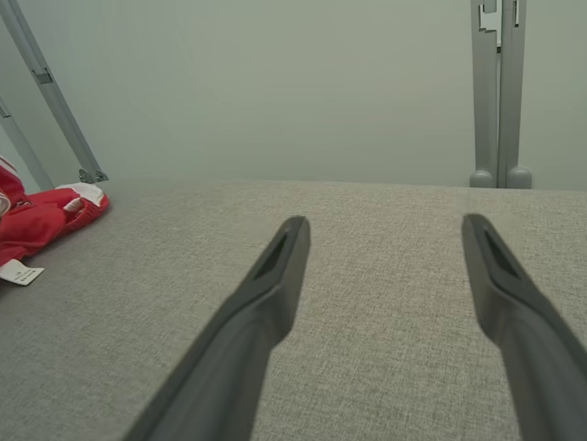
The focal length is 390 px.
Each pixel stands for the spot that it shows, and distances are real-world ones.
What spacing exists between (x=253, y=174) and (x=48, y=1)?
0.498 metres

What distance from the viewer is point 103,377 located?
24.8 centimetres

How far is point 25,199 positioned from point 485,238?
19.32 inches

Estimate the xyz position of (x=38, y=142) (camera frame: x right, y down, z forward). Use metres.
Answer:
(-0.530, -0.166, 0.907)

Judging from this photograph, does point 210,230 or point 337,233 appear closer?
point 337,233

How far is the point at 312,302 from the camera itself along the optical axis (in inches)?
9.81

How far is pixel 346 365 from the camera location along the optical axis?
0.204m

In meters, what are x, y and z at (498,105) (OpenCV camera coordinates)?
(0.304, -0.171, 0.521)

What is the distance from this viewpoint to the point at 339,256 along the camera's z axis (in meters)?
0.283

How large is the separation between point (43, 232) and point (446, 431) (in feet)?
1.279

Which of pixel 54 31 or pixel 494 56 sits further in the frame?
pixel 54 31

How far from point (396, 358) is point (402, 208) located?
156mm

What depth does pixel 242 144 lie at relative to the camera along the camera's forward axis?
30.21 inches

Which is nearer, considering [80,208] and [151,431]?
[151,431]

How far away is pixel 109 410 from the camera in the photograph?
0.227m

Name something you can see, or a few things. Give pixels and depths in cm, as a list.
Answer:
- grey upright post [512,71]: 48.7 cm

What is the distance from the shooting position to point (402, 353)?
200mm

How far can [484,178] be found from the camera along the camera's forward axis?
1.916ft
